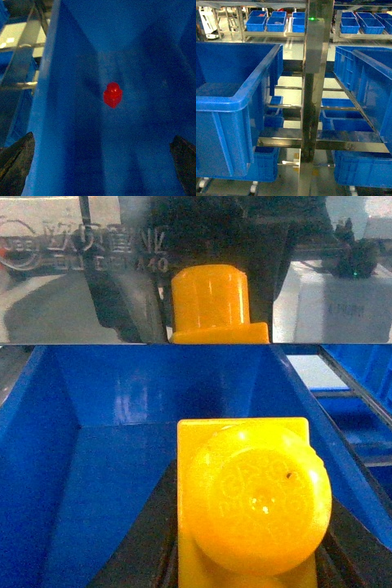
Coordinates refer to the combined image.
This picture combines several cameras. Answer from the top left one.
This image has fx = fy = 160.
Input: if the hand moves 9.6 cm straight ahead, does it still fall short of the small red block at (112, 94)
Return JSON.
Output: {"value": true}
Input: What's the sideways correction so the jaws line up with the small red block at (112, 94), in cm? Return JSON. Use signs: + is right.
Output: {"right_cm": 3.9}
